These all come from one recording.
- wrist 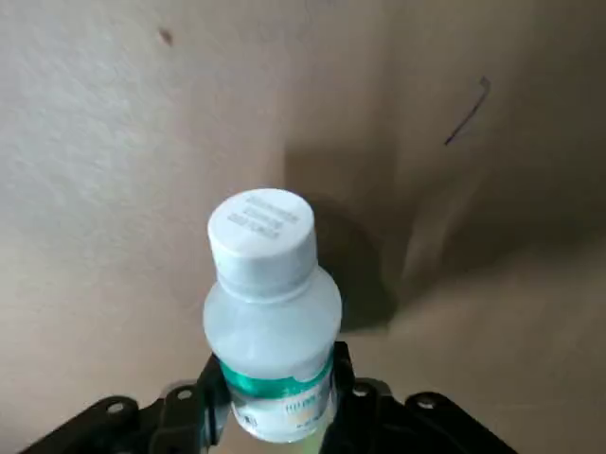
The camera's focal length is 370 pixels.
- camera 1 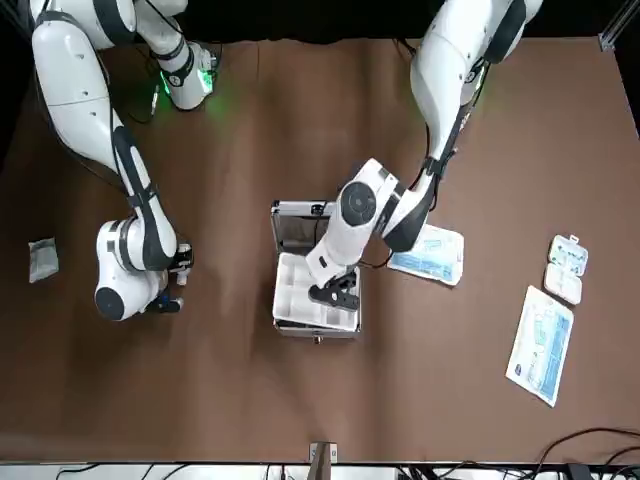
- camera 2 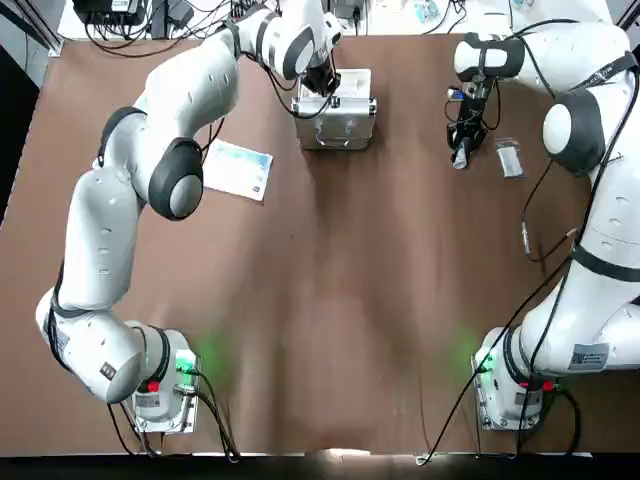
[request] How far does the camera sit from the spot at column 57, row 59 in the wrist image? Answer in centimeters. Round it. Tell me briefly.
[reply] The spot at column 57, row 59 in the wrist image sits about 10 centimeters away.
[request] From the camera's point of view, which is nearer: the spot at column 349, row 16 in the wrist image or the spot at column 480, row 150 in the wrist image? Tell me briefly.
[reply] The spot at column 349, row 16 in the wrist image, by the look of it.
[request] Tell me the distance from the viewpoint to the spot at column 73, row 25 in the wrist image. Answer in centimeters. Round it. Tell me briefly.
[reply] About 9 centimeters from the camera.
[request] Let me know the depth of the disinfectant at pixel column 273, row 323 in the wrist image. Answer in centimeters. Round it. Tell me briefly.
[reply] Maybe 10 centimeters.
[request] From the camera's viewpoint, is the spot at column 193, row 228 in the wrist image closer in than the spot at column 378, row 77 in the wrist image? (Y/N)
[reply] N.
